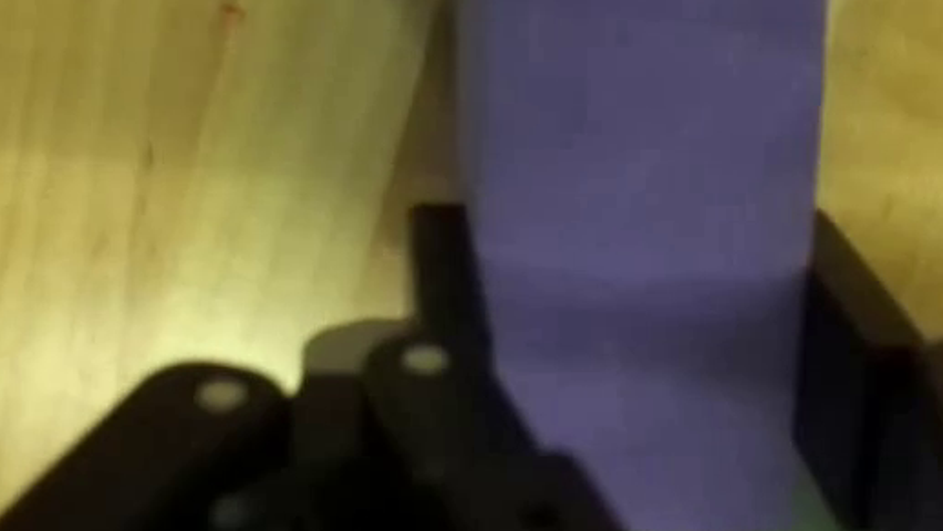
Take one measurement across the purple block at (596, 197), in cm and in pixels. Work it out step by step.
True size: about 4.0 cm
Opposite edges: (461, 191), (813, 208)
Size in pixels = sqrt((813 - 461)^2 + (208 - 191)^2) = 352 px
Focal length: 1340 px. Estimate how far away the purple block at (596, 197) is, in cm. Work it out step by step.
Distance from the camera = focal length * true size / size in pixels = 1340 * 4.0 / 352 = 15.2 cm
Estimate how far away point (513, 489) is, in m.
0.098
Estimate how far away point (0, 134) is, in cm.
18.5
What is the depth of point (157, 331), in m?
0.192
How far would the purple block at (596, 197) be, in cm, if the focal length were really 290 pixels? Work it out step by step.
Distance from the camera = focal length * true size / size in pixels = 290 * 4.0 / 352 = 3.3 cm
